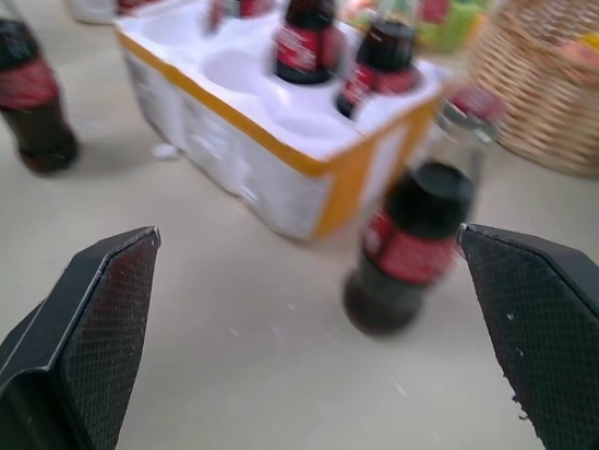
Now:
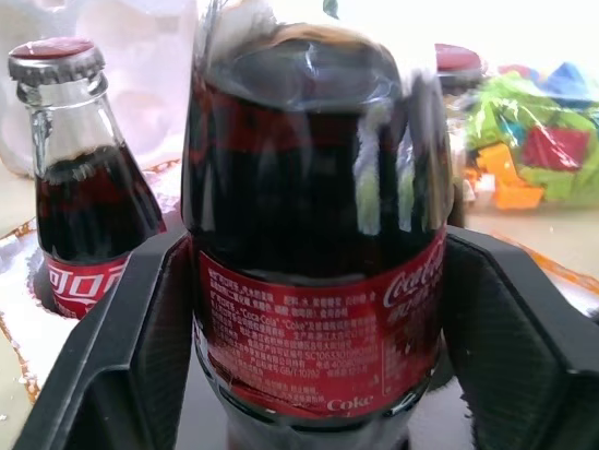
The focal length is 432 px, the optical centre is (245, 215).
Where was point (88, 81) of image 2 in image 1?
out of view
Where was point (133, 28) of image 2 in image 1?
out of view
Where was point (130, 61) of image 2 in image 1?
out of view
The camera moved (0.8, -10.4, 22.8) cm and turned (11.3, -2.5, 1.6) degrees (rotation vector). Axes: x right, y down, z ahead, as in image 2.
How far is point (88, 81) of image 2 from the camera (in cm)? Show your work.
Same point in image 1: out of view, so can't triangulate
Estimated depth: about 14.0 cm
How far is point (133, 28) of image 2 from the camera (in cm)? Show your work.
Same point in image 1: out of view, so can't triangulate
Estimated depth: about 34.8 cm
